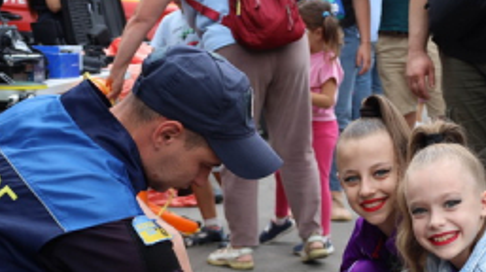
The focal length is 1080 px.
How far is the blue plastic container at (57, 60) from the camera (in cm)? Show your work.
Edge pixels: (32, 47), (81, 47)
Actual size: about 27.9 cm
Size in the image = 81 - 32 = 49 px
Distance = focal length * actual size / size in the image = 1080 * 27.9 / 49 = 614.9 cm
